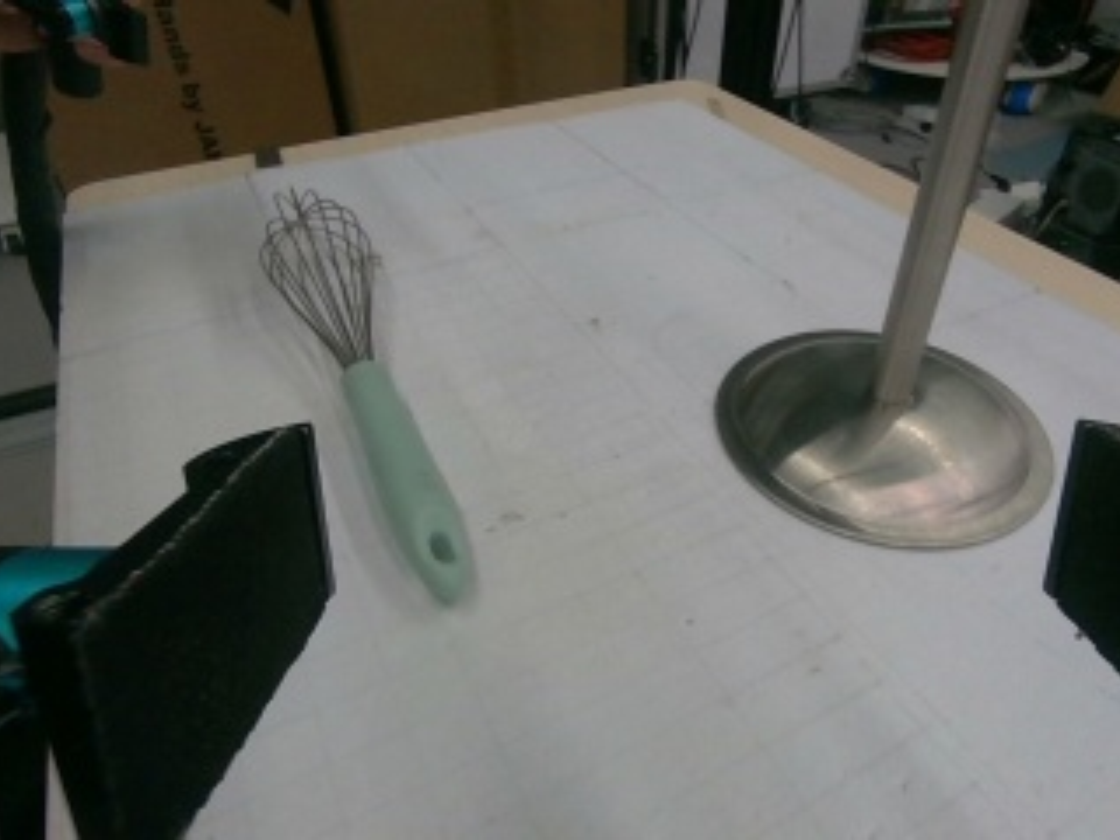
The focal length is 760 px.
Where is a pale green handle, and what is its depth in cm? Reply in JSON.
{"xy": [421, 512], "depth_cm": 27.5}
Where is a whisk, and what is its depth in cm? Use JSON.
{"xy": [320, 260], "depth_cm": 46.6}
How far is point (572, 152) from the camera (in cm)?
60.2
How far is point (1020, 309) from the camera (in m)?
0.42
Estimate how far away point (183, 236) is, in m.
0.49
